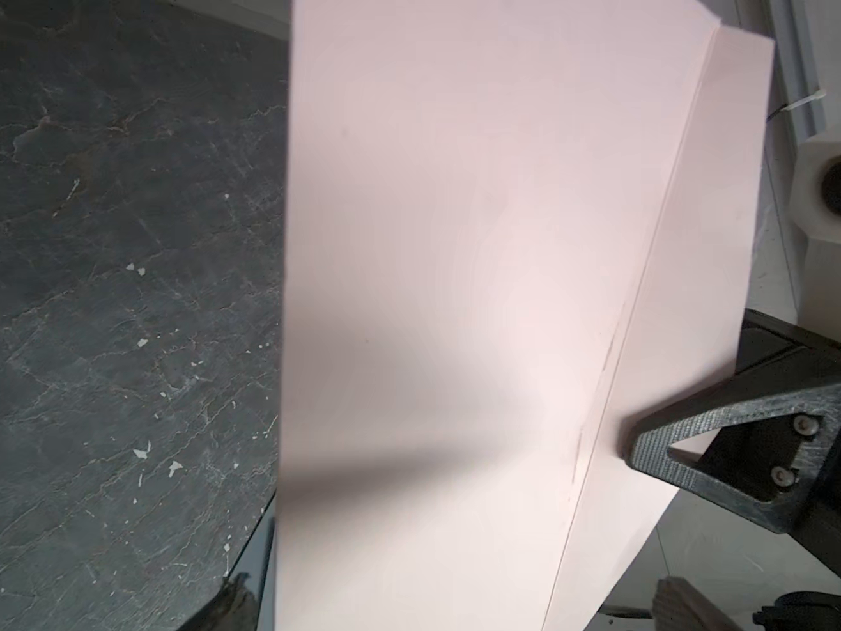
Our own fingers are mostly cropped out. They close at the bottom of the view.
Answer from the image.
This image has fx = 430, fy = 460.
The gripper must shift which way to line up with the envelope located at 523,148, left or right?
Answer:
right
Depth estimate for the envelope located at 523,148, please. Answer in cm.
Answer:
8.3 cm
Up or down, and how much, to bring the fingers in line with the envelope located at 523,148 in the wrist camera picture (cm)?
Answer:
up 8.6 cm
